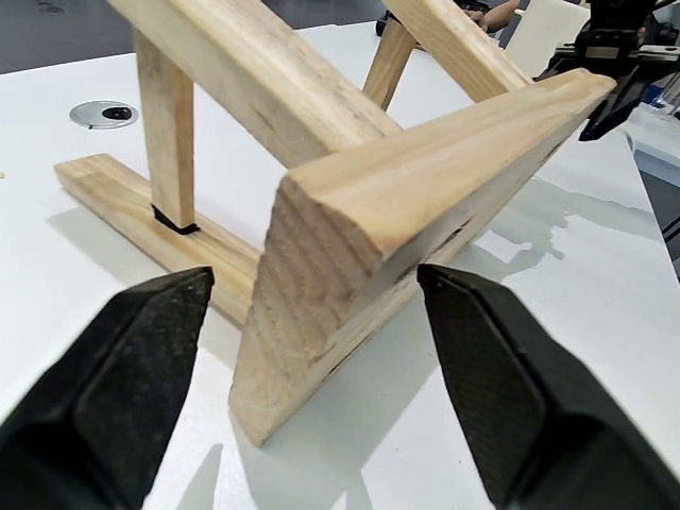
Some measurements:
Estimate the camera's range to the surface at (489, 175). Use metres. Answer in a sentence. Measured from the camera, the surface at (489, 175) is 0.079 metres away.
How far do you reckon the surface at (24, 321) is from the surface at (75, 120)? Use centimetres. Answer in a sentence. Measured point to point, the surface at (24, 321) and the surface at (75, 120) are 21.5 centimetres apart.
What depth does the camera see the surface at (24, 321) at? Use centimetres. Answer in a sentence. The distance from the camera to the surface at (24, 321) is 15.4 centimetres.
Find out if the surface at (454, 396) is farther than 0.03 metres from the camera yes
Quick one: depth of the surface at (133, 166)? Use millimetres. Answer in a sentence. Seen from the camera, the surface at (133, 166) lies at a depth of 258 millimetres.
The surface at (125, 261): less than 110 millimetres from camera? no
